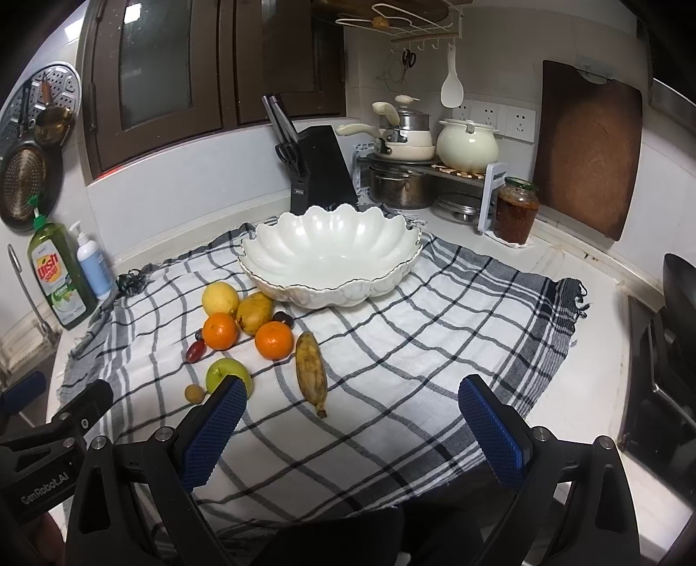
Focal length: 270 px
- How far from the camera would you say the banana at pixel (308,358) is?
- 27.3 cm
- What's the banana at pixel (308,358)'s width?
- 2.8 cm
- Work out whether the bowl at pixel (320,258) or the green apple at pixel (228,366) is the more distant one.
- The bowl
